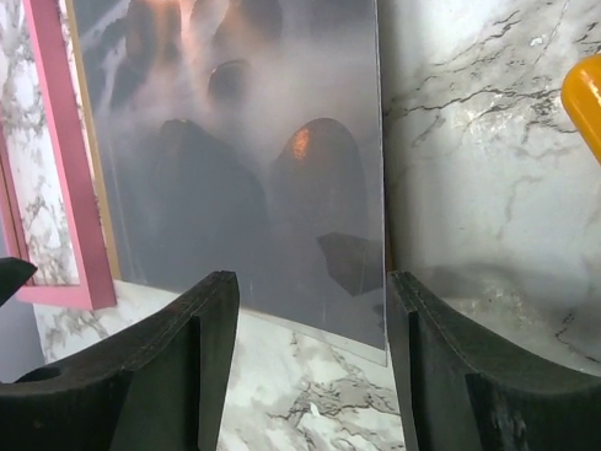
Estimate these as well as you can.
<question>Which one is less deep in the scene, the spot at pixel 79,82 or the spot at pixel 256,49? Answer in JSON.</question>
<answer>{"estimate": "spot at pixel 256,49"}</answer>
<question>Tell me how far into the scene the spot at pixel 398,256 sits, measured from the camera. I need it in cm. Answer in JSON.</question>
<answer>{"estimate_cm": 17.8}</answer>
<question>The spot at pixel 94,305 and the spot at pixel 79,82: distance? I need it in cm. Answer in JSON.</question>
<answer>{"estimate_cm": 18.5}</answer>
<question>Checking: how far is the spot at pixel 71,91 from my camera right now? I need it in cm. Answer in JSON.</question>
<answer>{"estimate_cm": 41.8}</answer>
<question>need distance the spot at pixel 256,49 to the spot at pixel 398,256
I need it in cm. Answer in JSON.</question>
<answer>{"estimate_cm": 11.3}</answer>
